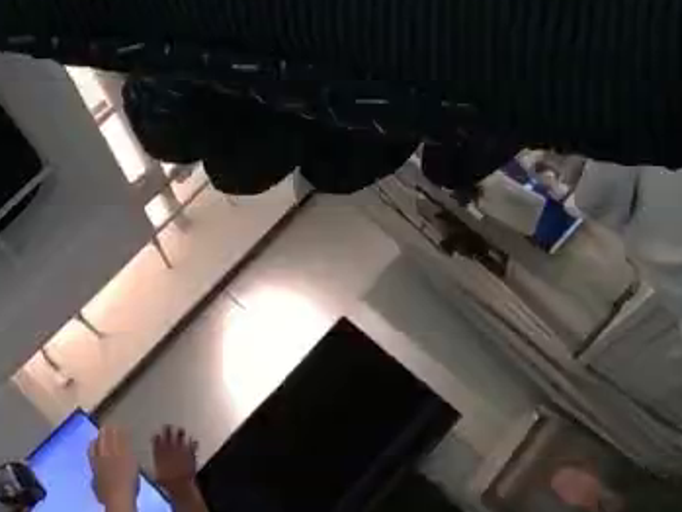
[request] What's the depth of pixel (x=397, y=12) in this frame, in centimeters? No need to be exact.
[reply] Pixel (x=397, y=12) appears at a camera distance of 7 cm.
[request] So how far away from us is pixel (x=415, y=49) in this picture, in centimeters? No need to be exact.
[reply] The estimated depth of pixel (x=415, y=49) from the camera is 7 cm.
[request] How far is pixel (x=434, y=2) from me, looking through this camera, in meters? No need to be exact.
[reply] Pixel (x=434, y=2) appears at a camera distance of 0.07 m.
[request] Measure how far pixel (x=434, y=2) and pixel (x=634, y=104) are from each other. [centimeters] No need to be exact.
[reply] In the real scene, pixel (x=434, y=2) and pixel (x=634, y=104) are separated by 2 cm, point to point.
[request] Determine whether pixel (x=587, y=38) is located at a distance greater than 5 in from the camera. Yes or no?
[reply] no
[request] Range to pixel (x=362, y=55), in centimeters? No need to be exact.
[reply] In camera coordinates, pixel (x=362, y=55) has a depth of 7 cm.
